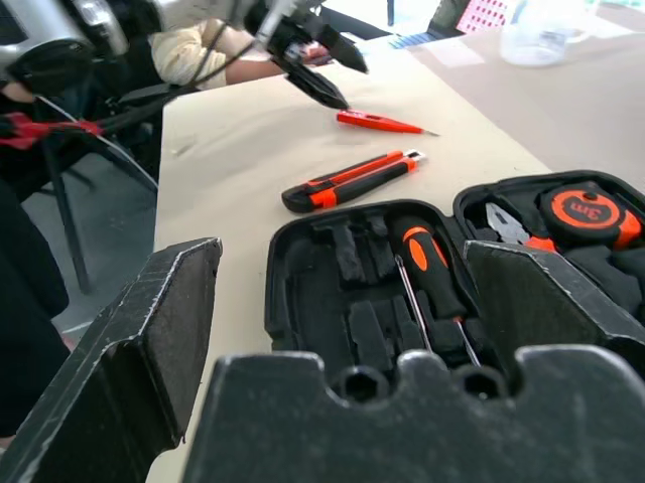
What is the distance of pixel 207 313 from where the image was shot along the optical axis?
0.09 m

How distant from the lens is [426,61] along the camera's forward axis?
615 millimetres

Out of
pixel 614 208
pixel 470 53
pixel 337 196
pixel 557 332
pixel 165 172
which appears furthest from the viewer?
pixel 470 53

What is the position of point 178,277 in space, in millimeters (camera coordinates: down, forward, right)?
(7, 72, -25)

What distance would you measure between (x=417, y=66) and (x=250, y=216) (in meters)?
0.39

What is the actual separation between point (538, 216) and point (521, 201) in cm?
1.9

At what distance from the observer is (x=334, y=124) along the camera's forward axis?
0.50 metres

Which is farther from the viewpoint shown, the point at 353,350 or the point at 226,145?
the point at 226,145

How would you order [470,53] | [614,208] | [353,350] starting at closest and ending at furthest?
[353,350]
[614,208]
[470,53]

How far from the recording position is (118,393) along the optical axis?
0.06m

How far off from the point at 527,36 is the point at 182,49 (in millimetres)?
719

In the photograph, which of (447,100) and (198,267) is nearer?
(198,267)

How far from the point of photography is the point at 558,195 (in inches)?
12.19

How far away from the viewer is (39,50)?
0.967 ft

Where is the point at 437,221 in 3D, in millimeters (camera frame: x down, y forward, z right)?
(-14, 310, 93)

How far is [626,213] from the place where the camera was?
287mm

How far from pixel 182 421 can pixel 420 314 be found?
8.22 inches

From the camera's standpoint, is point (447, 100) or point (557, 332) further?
point (447, 100)

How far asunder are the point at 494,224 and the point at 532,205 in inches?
1.53

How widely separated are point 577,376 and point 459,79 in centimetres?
59.0

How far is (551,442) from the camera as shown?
0.04 meters

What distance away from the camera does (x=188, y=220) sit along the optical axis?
394mm

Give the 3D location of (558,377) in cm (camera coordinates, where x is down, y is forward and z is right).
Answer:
(1.7, 4.9, 3.0)
